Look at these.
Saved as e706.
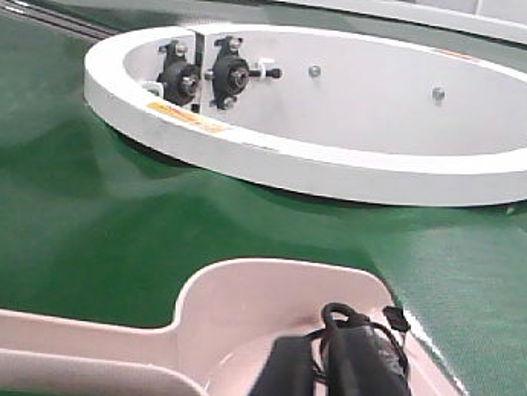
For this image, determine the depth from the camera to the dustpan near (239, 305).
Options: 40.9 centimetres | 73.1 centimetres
40.9 centimetres
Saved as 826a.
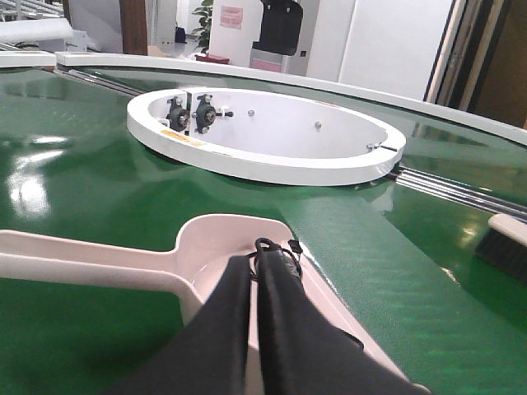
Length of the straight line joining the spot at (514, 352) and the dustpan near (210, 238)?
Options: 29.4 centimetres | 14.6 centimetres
29.4 centimetres
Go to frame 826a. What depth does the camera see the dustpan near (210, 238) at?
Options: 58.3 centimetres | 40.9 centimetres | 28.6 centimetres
40.9 centimetres
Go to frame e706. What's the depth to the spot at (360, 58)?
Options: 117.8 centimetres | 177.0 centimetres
117.8 centimetres
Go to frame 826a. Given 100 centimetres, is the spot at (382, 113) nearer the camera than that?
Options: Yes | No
No
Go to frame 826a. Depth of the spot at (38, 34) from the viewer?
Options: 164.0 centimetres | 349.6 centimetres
164.0 centimetres
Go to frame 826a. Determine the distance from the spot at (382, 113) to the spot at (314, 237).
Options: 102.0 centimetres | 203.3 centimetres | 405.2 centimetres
102.0 centimetres
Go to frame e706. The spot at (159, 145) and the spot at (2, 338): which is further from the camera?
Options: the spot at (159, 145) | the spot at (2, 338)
the spot at (159, 145)
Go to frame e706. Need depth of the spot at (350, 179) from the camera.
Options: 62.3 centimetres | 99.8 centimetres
62.3 centimetres
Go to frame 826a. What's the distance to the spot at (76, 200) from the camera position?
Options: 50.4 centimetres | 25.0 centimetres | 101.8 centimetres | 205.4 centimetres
50.4 centimetres
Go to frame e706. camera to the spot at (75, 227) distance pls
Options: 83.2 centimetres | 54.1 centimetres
54.1 centimetres
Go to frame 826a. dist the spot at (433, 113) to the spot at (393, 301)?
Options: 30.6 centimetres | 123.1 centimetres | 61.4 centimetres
123.1 centimetres
